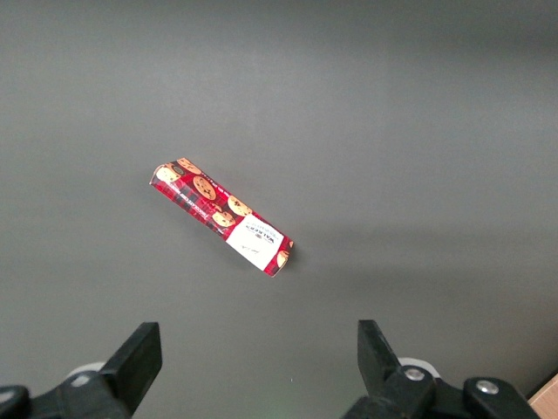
Camera distance of the spot at (x=535, y=240)? (Unit: millimeters)
578
Let me know the depth of the spot at (x=78, y=143). (Unit: millimeters)
541
Looking at this photo, what's the depth of the spot at (x=340, y=156)? (Unit: millimeters)
547
Measure the spot at (x=481, y=397) to the spot at (x=73, y=329), straight line. (Unit: millimeters)
700
The spot at (x=73, y=329): less than 1400mm from camera? True or false?
true
Of the spot at (x=269, y=376) and the spot at (x=527, y=102), which has the smaller depth?
spot at (x=527, y=102)
How far does the spot at (x=481, y=397) lie from the point of view of this shot? (Unit: millimeters)
87
